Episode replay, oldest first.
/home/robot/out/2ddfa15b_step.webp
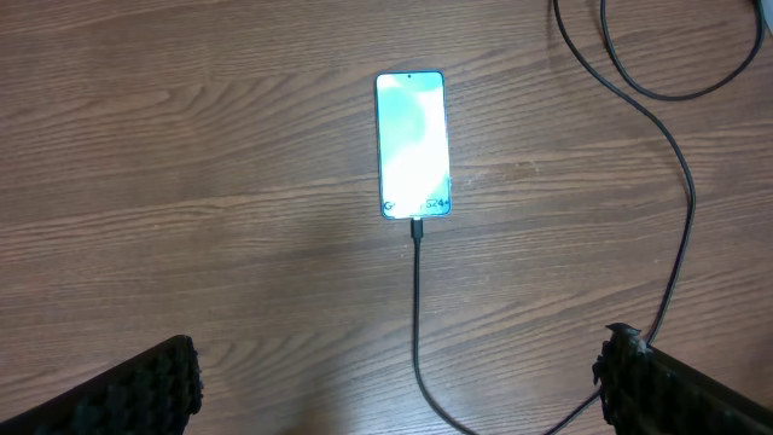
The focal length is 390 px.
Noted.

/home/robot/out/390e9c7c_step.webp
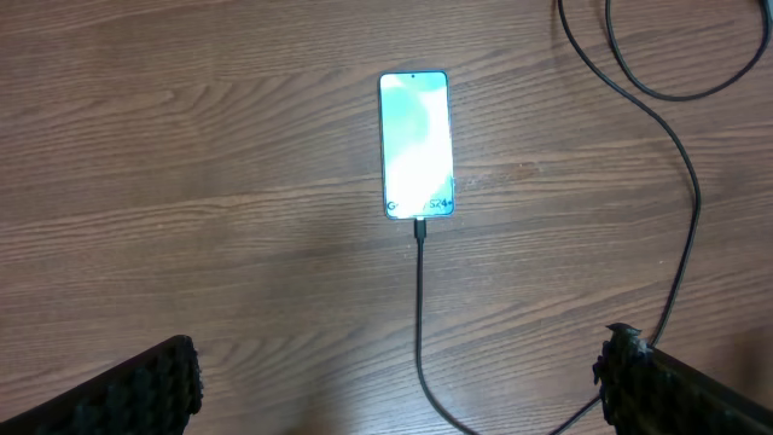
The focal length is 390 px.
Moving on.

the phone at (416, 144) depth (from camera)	425 millimeters
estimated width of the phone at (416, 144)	76 millimeters
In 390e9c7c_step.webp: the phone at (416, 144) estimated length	158 millimeters
